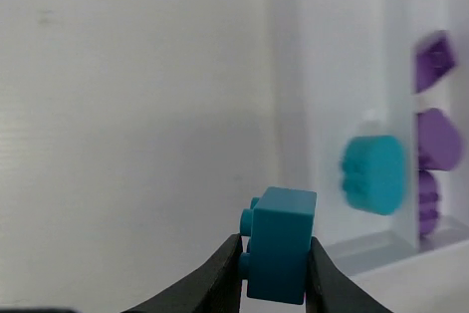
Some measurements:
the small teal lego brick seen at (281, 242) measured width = 2.0 centimeters.
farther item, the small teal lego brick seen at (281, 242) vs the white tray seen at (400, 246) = The white tray.
